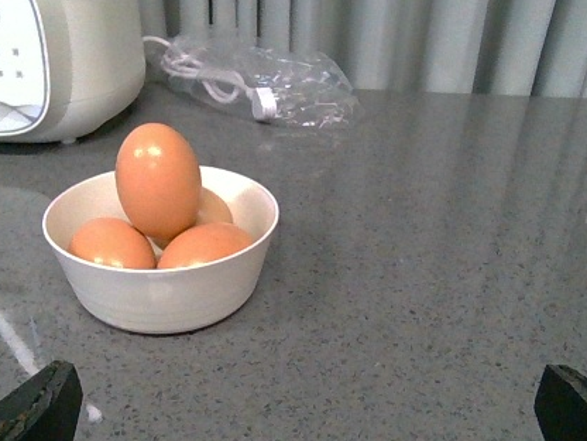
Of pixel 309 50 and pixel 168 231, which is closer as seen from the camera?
pixel 168 231

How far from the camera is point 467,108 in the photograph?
2.130 ft

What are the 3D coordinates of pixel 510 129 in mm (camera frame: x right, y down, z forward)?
(218, -91, 589)

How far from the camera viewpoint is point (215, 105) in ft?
1.952

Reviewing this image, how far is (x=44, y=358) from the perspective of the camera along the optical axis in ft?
0.815

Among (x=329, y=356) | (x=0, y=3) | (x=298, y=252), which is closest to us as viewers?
(x=329, y=356)

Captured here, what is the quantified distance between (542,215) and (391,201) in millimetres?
107

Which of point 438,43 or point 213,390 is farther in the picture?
point 438,43

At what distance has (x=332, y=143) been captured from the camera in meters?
0.526

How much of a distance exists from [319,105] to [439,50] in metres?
0.227

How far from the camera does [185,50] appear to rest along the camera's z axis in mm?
651

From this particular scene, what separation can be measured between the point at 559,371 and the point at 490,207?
0.340m

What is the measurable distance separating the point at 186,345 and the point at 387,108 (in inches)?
17.27

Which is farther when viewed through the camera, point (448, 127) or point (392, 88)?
point (392, 88)

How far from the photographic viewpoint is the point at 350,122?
1.877 feet

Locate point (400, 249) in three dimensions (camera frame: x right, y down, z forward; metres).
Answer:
(0.066, 0.019, 0.359)

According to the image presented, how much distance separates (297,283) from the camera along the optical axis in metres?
0.317

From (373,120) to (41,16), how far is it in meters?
0.329

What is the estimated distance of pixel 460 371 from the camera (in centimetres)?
26.1

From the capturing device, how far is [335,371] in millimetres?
254

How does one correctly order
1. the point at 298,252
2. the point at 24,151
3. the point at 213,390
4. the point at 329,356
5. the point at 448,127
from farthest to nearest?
the point at 448,127, the point at 24,151, the point at 298,252, the point at 329,356, the point at 213,390

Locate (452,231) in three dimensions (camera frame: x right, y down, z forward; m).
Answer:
(0.106, 0.008, 0.385)

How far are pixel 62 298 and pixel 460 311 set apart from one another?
0.694 feet
